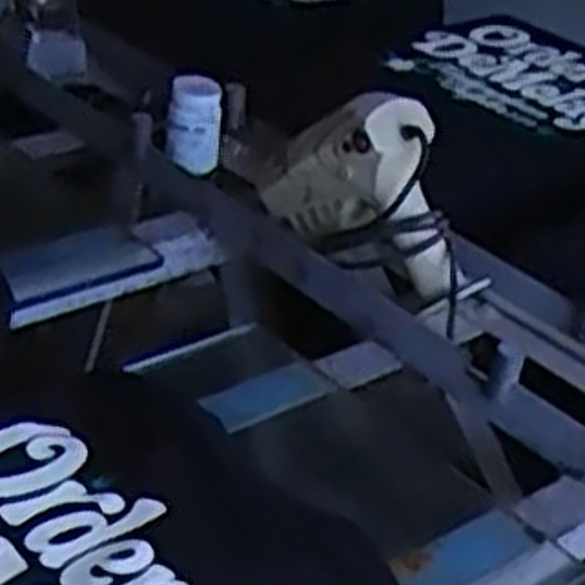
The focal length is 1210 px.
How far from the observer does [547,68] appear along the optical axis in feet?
6.52

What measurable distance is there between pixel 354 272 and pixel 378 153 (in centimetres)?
12.9

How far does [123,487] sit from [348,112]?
483 mm

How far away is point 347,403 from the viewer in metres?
1.17

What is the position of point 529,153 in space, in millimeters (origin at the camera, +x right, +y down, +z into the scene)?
(320, -185, 1677)

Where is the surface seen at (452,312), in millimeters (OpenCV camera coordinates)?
(158, 21, 1201)

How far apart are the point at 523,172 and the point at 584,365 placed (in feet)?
1.63

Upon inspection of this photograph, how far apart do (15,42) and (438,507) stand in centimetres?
105.3

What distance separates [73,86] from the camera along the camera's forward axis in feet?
6.01

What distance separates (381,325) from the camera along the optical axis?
1.23 meters

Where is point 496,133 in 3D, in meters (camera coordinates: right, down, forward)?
(0.286, -0.219, 1.740)

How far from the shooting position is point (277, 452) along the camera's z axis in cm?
118.1

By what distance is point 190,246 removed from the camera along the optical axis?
4.503 ft

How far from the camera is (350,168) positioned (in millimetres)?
1240

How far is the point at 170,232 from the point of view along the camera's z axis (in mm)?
1375

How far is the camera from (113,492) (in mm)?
913
